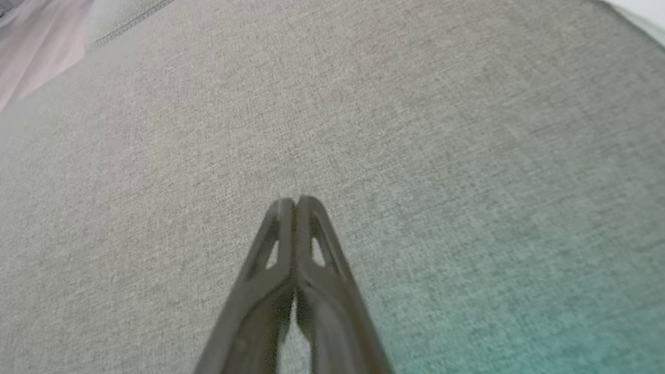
Input: how far apart the spot at pixel (3, 28) and the spot at pixel (124, 109)
Give it in cm.
Output: 355.8 centimeters
Input: how far apart the spot at pixel (153, 265) and the spot at pixel (170, 45)
Give it in cm.
Output: 16.4 centimeters
Input: how far apart the spot at pixel (629, 361) and the spot at pixel (516, 211)
Give it in cm.
Output: 4.1 centimeters
